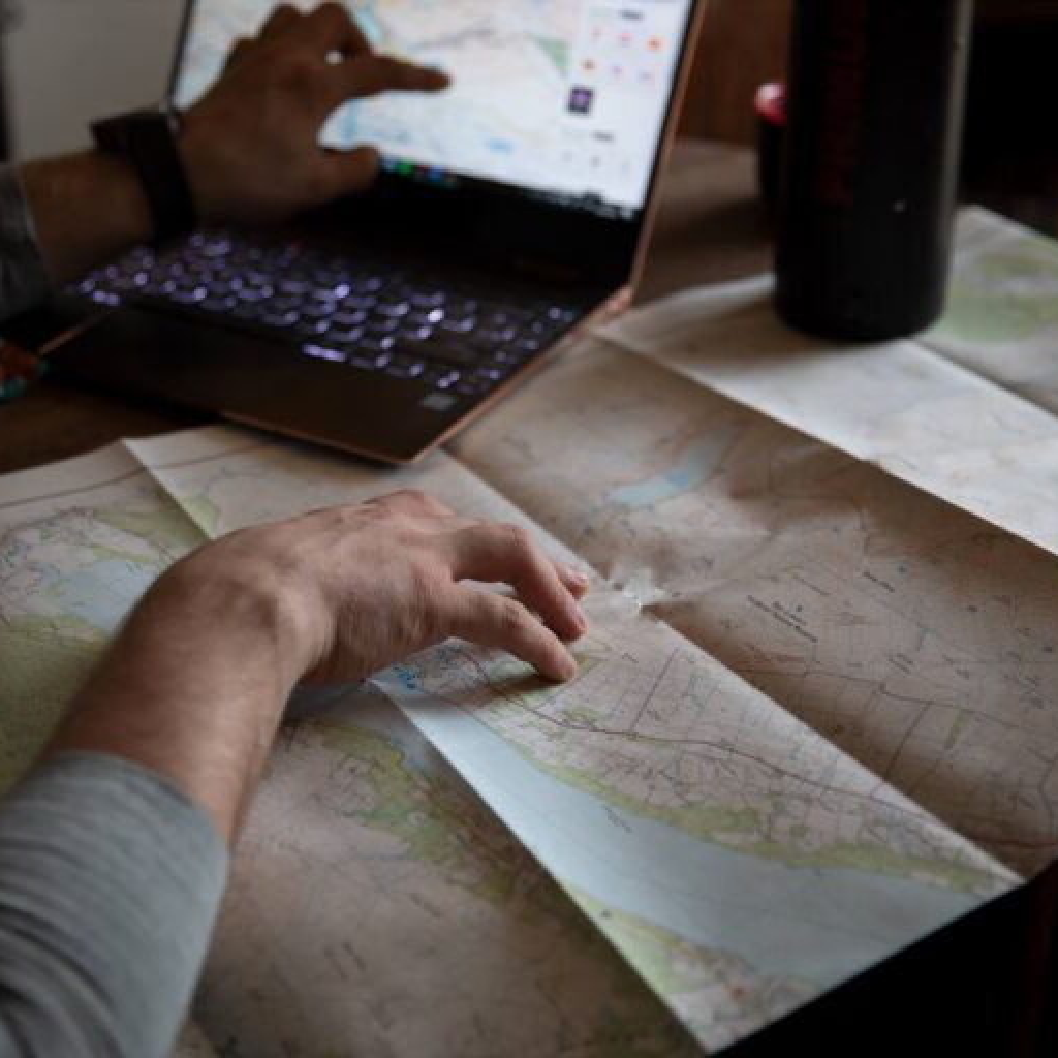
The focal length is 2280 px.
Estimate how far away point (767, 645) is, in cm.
91.8
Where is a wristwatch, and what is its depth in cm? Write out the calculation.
Position in the image: (153, 164)
Opposite edges: (131, 112), (184, 234)
Apparent size = √((184 − 131)² + (234 − 112)²) = 133 px
Physical size ≈ 6.8 cm
Depth = focal length × physical size / apparent size = 2280 × 6.8 / 133 = 116.6 cm
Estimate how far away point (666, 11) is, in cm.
110.8
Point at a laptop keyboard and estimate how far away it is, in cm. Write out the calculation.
Position in the image: (337, 306)
Opposite edges: (94, 273), (544, 348)
Apparent size = √((544 − 94)² + (348 − 273)²) = 456 px
Physical size ≈ 22.9 cm
Depth = focal length × physical size / apparent size = 2280 × 22.9 / 456 = 114.5 cm
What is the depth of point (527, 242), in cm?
116.2
